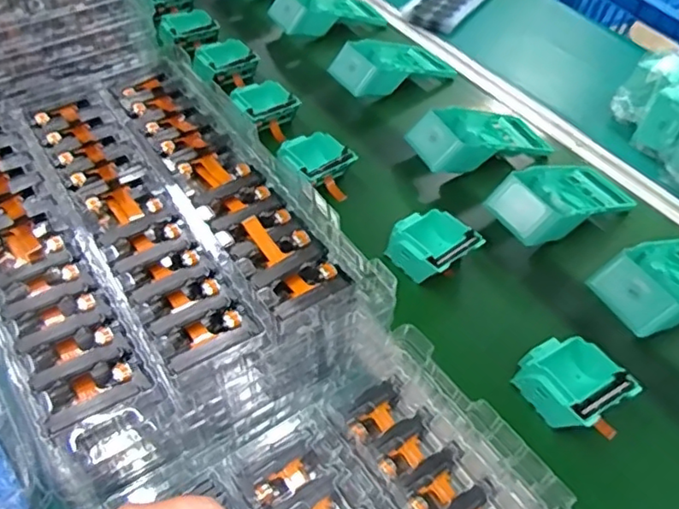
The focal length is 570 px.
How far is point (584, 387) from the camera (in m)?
0.49
